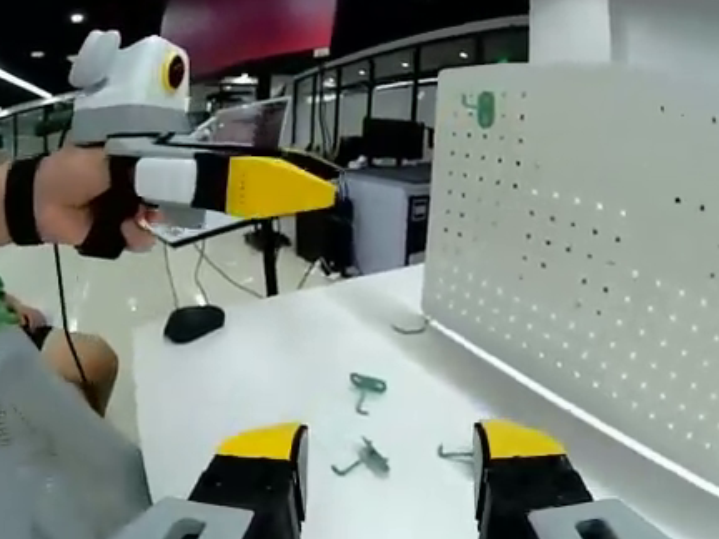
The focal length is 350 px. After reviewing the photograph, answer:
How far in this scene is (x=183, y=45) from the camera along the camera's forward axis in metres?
0.666

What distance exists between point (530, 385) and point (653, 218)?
0.810ft

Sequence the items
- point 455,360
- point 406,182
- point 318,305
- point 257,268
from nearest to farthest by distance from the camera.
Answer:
point 455,360
point 318,305
point 406,182
point 257,268

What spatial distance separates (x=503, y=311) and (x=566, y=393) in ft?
0.421

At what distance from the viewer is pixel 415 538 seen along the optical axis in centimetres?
21.0

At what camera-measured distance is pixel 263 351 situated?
0.450 metres

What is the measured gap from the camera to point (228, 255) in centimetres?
304.6

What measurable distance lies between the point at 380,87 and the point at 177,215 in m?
5.303

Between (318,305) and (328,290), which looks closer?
(318,305)

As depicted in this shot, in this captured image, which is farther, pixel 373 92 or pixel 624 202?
pixel 373 92

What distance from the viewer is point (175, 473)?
251 mm

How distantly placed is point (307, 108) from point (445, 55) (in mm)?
2736

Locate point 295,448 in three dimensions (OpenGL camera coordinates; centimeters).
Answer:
(-1.9, -5.0, -8.9)

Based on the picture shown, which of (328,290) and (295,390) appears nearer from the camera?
(295,390)

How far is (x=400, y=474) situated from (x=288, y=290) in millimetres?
2213

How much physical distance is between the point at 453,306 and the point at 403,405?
17.3cm

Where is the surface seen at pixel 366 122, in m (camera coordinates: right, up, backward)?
(0.048, 1.239, -2.781)

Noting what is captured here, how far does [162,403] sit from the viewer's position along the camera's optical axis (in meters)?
0.335

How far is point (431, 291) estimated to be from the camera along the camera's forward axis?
1.682 ft

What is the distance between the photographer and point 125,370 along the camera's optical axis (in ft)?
4.783

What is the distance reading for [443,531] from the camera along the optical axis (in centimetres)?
21.4

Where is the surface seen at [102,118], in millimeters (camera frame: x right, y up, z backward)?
(-150, 84, -148)

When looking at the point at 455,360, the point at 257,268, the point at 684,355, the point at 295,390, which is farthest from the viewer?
the point at 257,268
